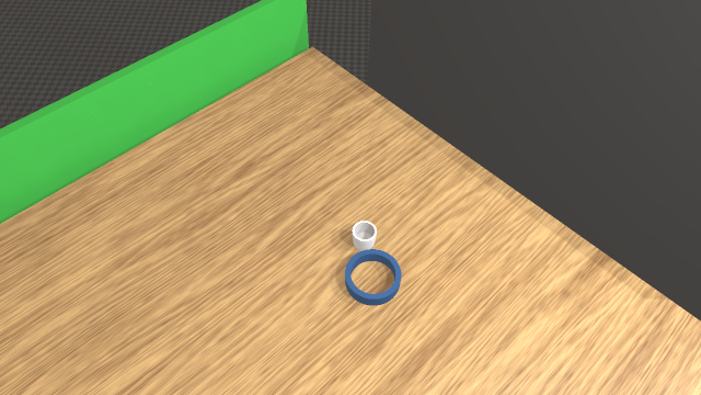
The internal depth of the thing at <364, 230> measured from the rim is 2.9 cm.
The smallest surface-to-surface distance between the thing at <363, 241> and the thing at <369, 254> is 1.0 cm.
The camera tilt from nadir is 37 deg.
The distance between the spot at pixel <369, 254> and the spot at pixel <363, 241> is 2.4 cm.
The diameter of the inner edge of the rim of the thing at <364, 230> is 3.6 cm.
